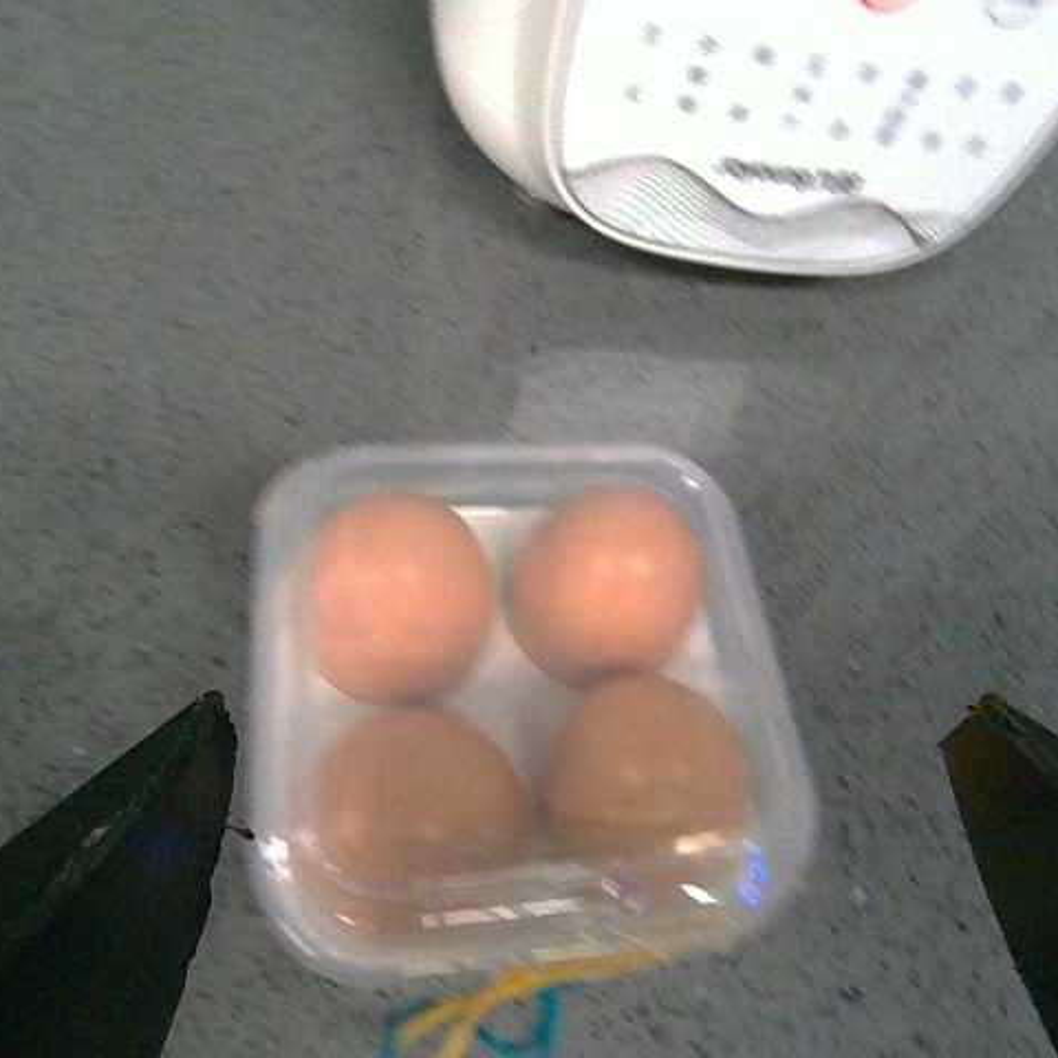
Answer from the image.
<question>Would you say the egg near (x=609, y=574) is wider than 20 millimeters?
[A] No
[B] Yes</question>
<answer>B</answer>
